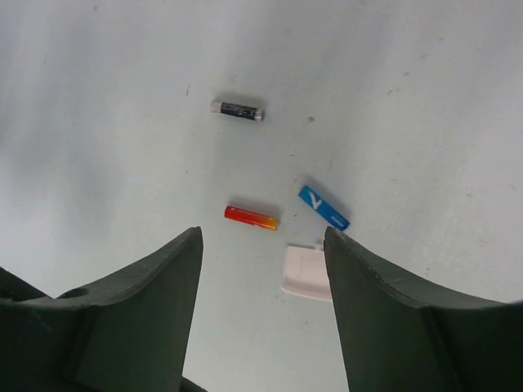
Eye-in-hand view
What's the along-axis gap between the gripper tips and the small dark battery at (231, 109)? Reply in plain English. Along where the gripper points, the separation between its tips and the small dark battery at (231, 109) is 12.5 centimetres.
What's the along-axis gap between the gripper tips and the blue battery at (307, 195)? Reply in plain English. Along where the gripper points, the separation between its tips and the blue battery at (307, 195) is 6.8 centimetres.
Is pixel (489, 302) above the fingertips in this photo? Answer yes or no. No.
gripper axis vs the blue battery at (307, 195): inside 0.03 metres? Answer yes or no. No.
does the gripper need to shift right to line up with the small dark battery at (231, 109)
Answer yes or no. No.
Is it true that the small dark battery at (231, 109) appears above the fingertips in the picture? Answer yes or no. Yes.
